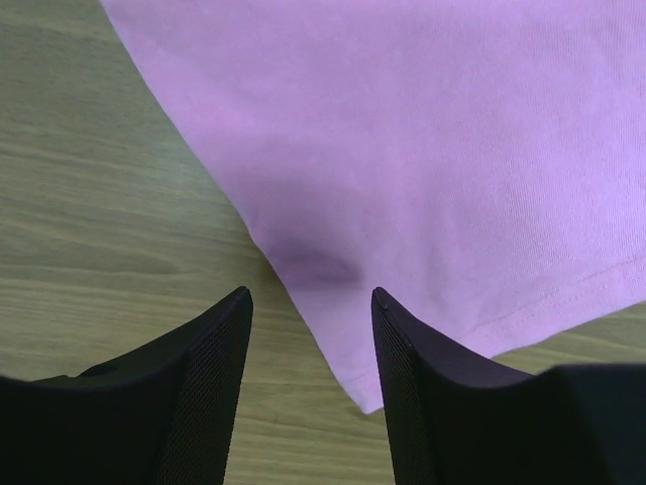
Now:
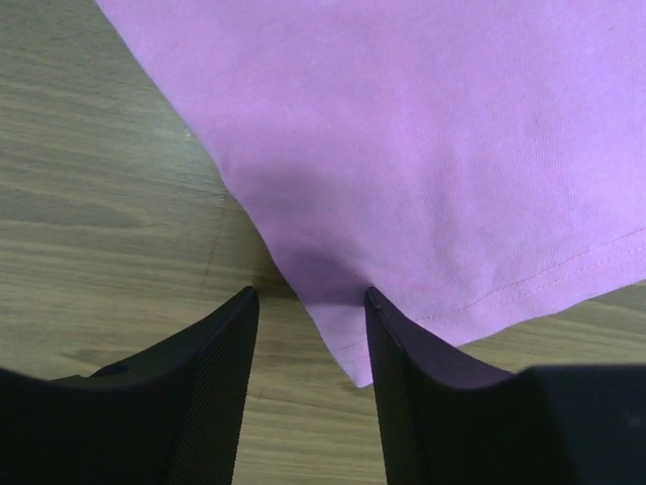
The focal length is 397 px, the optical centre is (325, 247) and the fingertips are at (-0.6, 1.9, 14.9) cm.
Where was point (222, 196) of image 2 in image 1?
[250, 247]
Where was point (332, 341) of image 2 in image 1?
[340, 370]
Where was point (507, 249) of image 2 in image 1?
[489, 290]
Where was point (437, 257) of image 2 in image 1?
[430, 297]
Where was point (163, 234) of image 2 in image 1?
[197, 279]
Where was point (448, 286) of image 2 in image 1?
[441, 321]
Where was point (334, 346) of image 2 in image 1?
[344, 377]
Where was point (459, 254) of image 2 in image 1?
[449, 294]
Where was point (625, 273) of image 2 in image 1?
[591, 309]
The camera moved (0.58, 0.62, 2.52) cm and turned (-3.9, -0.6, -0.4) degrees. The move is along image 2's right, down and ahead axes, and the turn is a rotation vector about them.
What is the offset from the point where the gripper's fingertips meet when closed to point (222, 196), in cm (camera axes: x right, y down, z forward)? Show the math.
In image 1: (250, 247)
Lens distortion: small
Corrected for the turn = (250, 247) rotated by (3.9, 0.6, 0.4) degrees = (254, 219)
Shift in x = 254 - 222 = 32 px
Pixels from centre = 254 - 325 = -71 px
Depth = (focal length * move right - pixels from centre * move ahead) / shift = (397 * 0.58 - (-71) * 2.52) / 32 = (230.26 - (-178.92)) / 32 = 409.18 / 32 = 12.8 cm
Right of the camera = (x - centre x) * depth / focal length = (222 - 325) * 12.8 / 397 = -3.3 cm
Down from the camera = (y - centre y) * depth / focal length = (196 - 247) * 12.8 / 397 = -1.6 cm
Offset = (right, down, depth) - fingertips = (-3.3, -1.6, 12.8) - (-0.6, 1.9, 14.9) = (-2.7, -3.5, -2.1) cm
Between the fingers? no
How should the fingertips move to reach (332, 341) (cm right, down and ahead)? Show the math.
In image 1: (340, 370)
Lens distortion: small
Corrected for the turn = (340, 370) rotated by (3.9, 0.6, 0.4) degrees = (343, 341)
Shift in x = 343 - 332 = 11 px
Pixels from centre = 343 - 325 = 18 px
Depth = (focal length * move right - pixels from centre * move ahead) / shift = (397 * 0.58 - 18 * 2.52) / 11 = (230.26 - 45.36) / 11 = 184.9 / 11 = 16.8 cm
Right of the camera = (x - centre x) * depth / focal length = (332 - 325) * 16.8 / 397 = 0.3 cm
Down from the camera = (y - centre y) * depth / focal length = (341 - 247) * 16.8 / 397 = 4.0 cm
Offset = (right, down, depth) - fingertips = (0.3, 4.0, 16.8) - (-0.6, 1.9, 14.9) = (0.9, 2.1, 1.9) cm
Between the fingers? no
